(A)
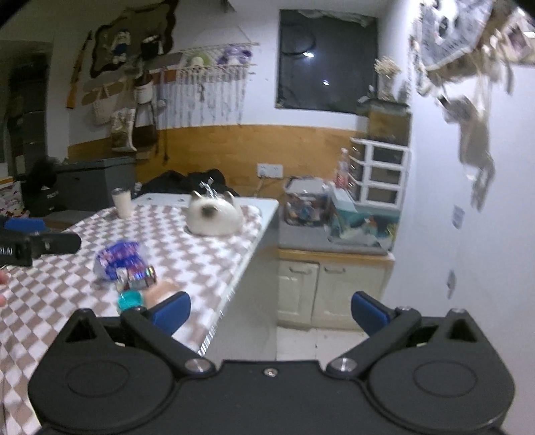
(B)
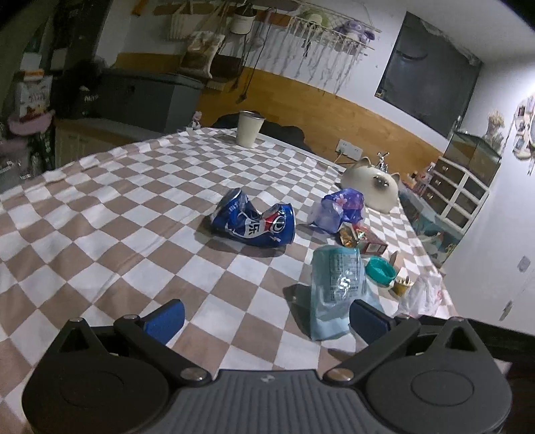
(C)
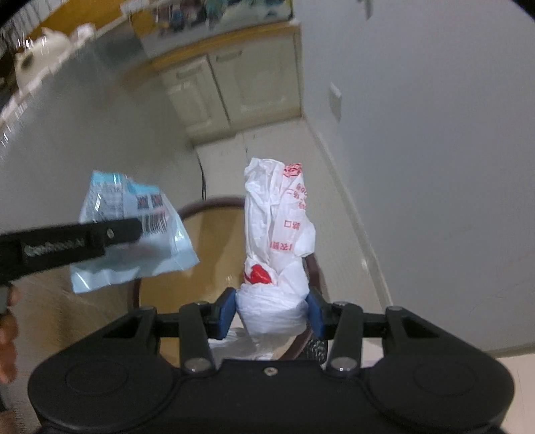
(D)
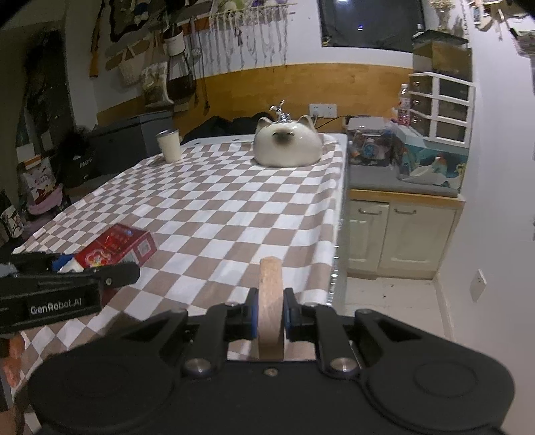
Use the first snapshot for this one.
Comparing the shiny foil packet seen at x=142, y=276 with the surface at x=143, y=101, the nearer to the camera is the shiny foil packet seen at x=142, y=276.
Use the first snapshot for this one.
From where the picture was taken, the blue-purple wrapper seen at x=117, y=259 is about 18.2in away.
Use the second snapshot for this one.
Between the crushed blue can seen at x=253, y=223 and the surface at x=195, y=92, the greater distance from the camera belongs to the surface at x=195, y=92.
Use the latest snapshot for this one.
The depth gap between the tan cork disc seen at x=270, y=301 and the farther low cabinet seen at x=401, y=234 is 37.7in.
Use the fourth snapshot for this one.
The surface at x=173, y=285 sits 11.0in from the camera.
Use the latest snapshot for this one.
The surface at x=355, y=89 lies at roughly 50.0in from the camera.
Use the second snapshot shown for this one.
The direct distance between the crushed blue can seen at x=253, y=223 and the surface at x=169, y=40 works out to 79.3in.
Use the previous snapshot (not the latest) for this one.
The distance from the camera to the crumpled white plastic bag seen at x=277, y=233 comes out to 5.6in.
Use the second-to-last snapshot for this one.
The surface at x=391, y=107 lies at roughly 16.1in from the camera.
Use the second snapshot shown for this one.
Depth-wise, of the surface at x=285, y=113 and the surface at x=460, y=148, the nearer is the surface at x=460, y=148.
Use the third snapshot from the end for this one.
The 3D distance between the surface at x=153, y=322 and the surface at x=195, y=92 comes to 68.7in.
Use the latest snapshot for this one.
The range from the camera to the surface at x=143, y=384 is 1.7in.
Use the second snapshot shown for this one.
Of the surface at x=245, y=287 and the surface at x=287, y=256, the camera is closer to the surface at x=245, y=287.
